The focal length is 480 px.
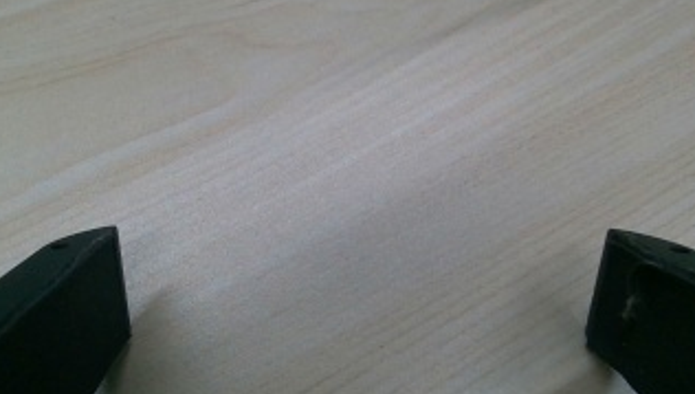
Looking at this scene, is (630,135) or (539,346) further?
(630,135)

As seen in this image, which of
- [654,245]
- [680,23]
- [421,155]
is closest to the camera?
[654,245]

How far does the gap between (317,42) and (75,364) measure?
0.103 metres

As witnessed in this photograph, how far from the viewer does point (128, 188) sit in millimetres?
112

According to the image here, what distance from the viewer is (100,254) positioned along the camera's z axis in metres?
0.074

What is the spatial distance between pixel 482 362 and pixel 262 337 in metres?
0.046

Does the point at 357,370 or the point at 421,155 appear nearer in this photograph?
the point at 357,370

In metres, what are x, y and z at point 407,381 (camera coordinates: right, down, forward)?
(0.012, 0.037, 0.096)

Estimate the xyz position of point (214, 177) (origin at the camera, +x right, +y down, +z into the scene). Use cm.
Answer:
(-3.3, -0.5, 11.5)

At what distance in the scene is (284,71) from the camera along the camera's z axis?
13.1cm

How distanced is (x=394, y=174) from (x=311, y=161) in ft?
0.068

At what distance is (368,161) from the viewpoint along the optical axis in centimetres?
12.0

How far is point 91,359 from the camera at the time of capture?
0.071m

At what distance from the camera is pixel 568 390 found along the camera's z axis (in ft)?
0.319

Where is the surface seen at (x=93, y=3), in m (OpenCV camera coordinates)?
(-0.076, -0.058, 0.140)

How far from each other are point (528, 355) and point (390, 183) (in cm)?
4.8

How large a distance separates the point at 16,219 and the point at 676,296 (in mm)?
130

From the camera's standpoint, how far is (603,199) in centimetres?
11.8

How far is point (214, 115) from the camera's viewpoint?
12.4 centimetres

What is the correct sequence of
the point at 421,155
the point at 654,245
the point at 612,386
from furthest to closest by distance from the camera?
the point at 421,155 > the point at 612,386 > the point at 654,245

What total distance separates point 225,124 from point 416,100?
0.051 m

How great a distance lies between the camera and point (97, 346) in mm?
73

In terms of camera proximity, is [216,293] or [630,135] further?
[630,135]
